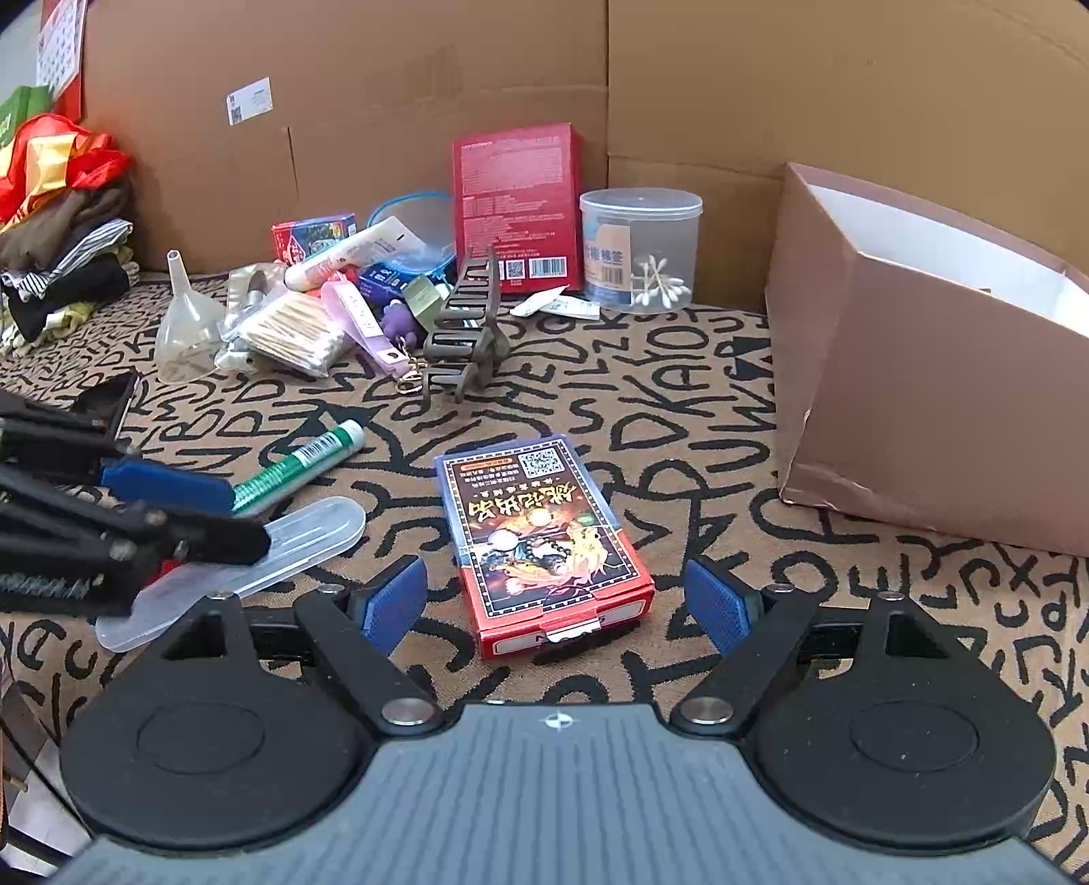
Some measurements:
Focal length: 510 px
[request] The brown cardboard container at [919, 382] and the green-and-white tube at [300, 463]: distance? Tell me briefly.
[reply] Around 0.267 meters.
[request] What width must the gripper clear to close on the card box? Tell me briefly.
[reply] 0.058 meters wide.
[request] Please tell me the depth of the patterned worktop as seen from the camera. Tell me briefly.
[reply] Close to 0.276 meters.
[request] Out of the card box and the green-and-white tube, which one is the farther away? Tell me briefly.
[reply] Looks like the green-and-white tube.
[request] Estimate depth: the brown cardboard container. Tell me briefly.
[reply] The depth is 0.157 meters.
